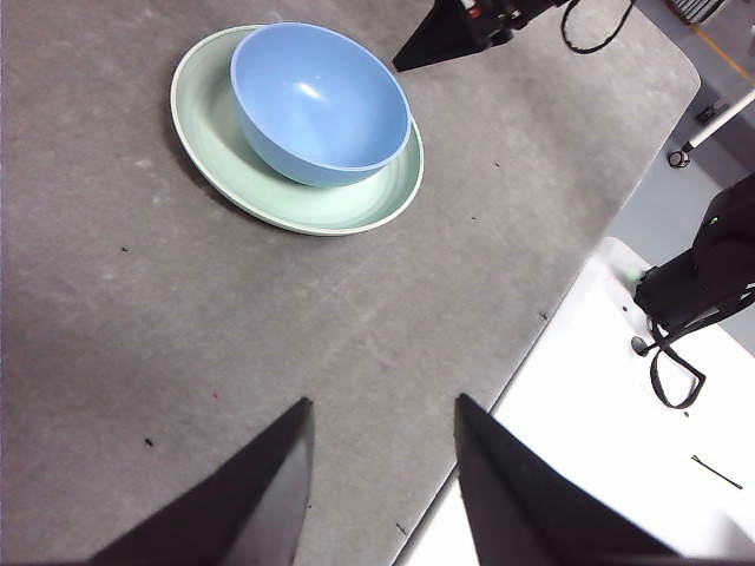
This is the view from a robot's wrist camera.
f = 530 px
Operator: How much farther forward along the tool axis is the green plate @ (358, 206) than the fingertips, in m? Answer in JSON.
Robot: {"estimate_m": 0.322}
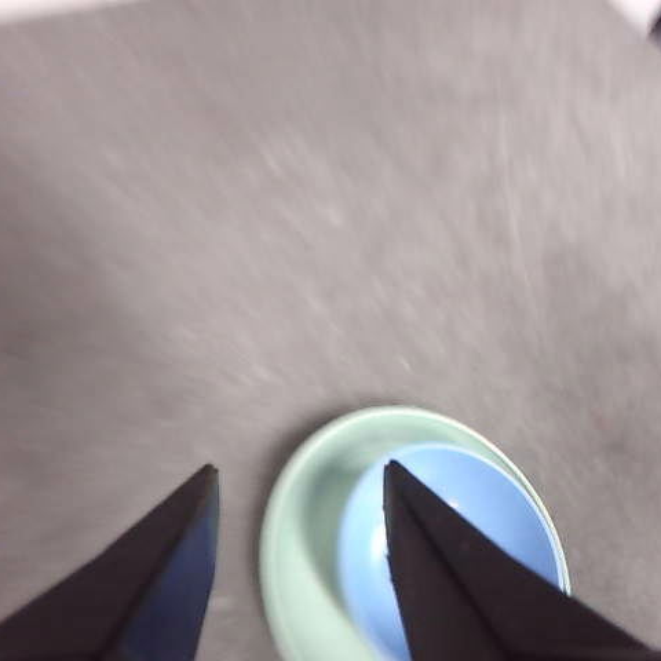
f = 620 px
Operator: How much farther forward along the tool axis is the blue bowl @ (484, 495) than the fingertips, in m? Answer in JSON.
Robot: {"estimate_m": 0.240}
